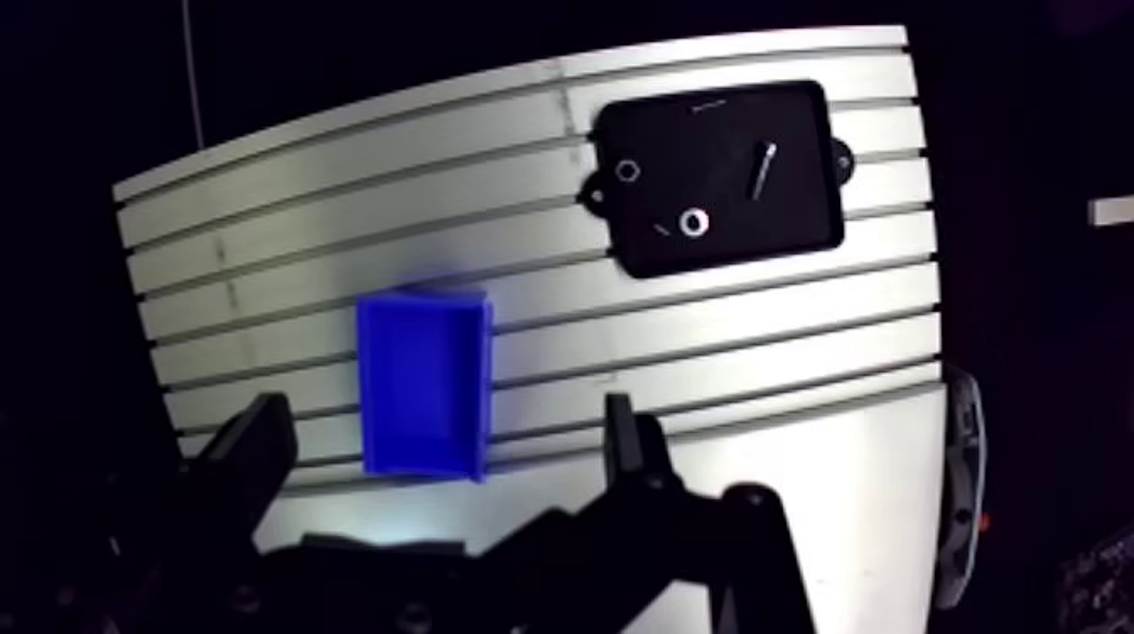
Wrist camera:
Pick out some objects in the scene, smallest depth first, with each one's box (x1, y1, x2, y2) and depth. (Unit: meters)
- metal bolt: [614, 160, 641, 184], 0.524 m
- metal bolt: [678, 207, 710, 239], 0.535 m
- blue plastic bin: [356, 293, 493, 481], 0.573 m

